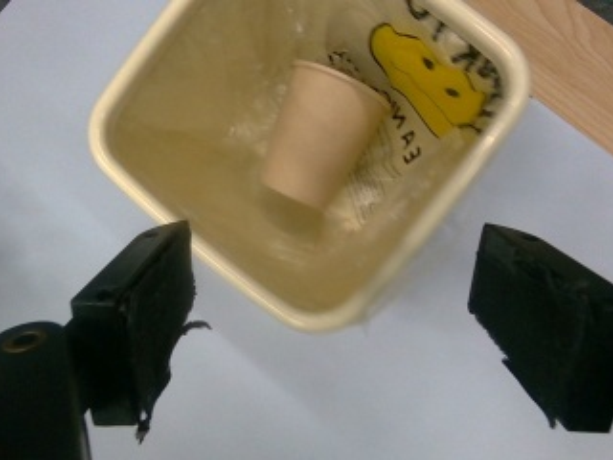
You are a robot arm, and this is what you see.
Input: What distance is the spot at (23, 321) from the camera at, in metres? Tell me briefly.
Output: The depth of the spot at (23, 321) is 0.335m.
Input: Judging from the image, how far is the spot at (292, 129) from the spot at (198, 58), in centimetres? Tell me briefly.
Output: The vector from the spot at (292, 129) to the spot at (198, 58) has a length of 7.3cm.
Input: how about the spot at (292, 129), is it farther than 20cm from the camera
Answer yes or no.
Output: Yes.
